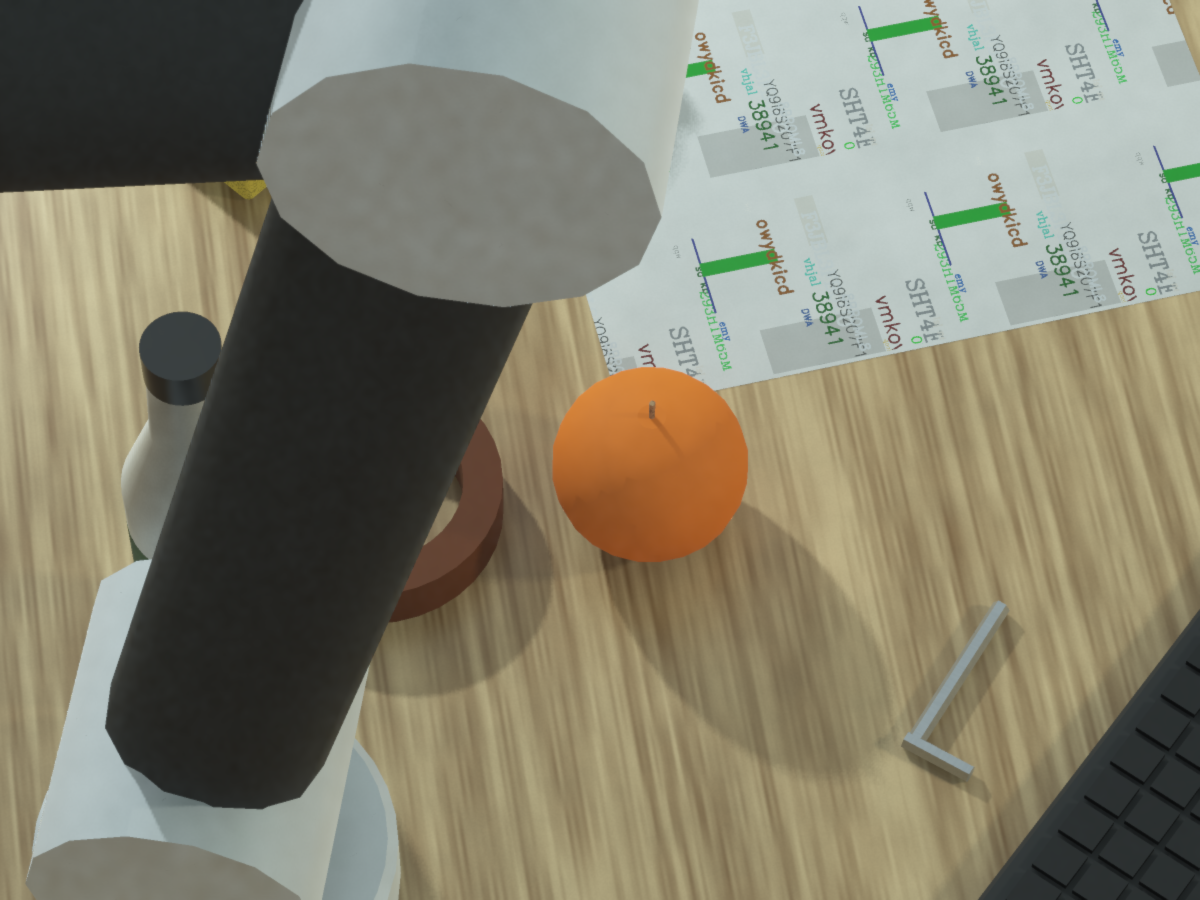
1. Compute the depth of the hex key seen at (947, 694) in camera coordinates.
1.66 metres
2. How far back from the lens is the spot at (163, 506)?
1.53 metres
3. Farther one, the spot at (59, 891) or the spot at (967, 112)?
The spot at (967, 112)
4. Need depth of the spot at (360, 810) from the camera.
1.60 metres
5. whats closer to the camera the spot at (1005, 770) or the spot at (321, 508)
The spot at (321, 508)
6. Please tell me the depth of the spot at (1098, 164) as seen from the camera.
1.81 metres
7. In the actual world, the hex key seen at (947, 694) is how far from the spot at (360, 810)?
0.25 metres
